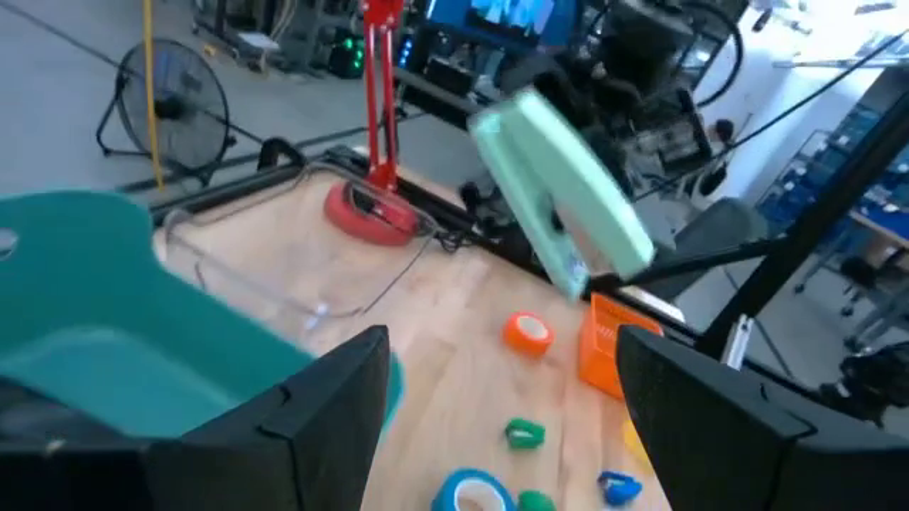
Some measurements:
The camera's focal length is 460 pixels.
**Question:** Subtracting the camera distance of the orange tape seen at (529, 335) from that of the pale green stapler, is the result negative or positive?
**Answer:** negative

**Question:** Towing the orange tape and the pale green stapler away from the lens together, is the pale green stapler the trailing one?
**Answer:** yes

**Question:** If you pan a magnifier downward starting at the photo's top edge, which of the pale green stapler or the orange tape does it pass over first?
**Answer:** the pale green stapler

